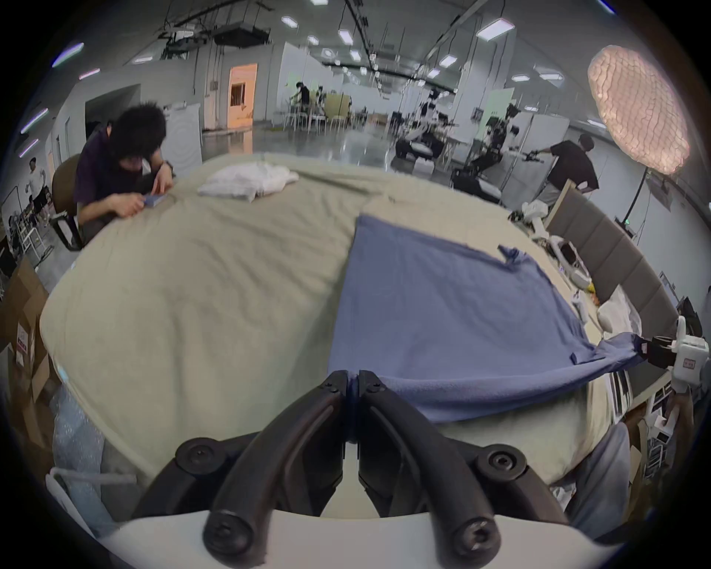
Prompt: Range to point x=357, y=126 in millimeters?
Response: That's 5193 mm.

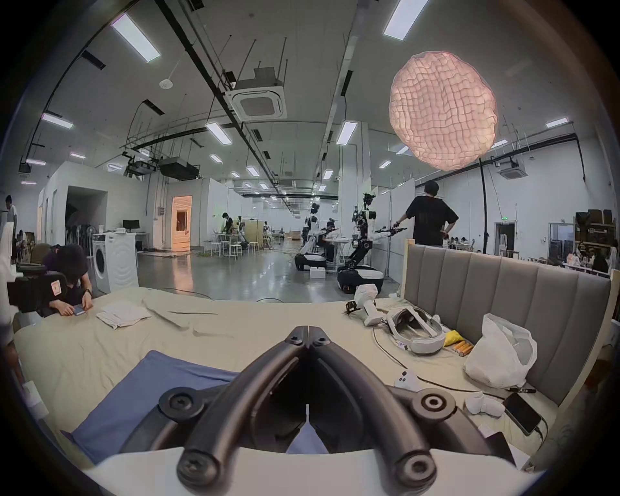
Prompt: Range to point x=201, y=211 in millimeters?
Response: That's 6221 mm.

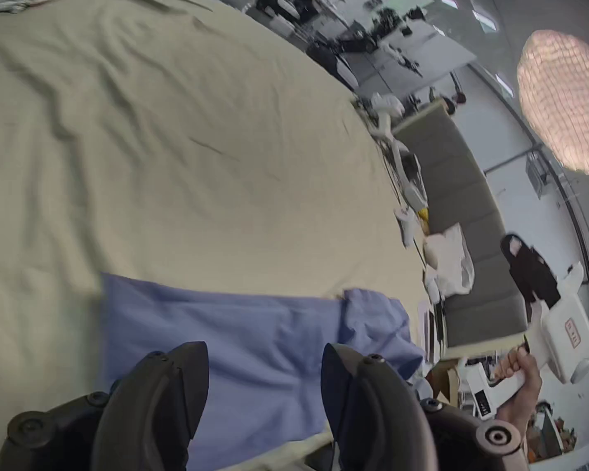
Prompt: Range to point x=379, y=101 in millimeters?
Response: That's 836 mm.

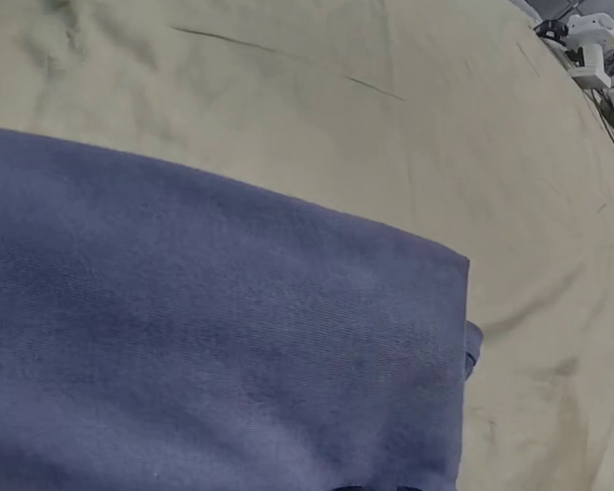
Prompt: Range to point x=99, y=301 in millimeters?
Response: That's 95 mm.

